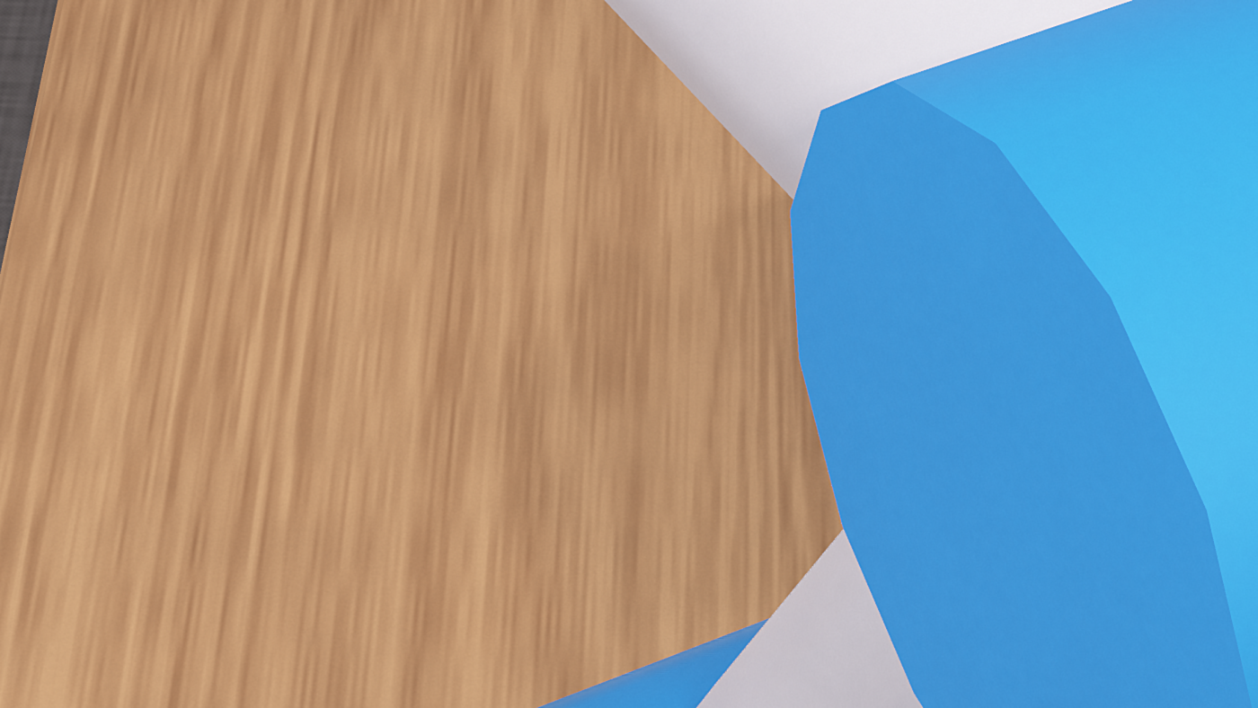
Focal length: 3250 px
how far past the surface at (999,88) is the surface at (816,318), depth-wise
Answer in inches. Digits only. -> 1.4
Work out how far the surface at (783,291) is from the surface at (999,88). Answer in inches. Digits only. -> 19.2
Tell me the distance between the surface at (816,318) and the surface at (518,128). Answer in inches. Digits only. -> 19.3
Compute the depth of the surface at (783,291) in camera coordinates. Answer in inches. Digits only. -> 28.1
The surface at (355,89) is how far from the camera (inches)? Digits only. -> 29.6
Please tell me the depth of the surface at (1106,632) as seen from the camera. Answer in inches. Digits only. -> 8.9
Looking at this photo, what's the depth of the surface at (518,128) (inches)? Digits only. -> 29.3
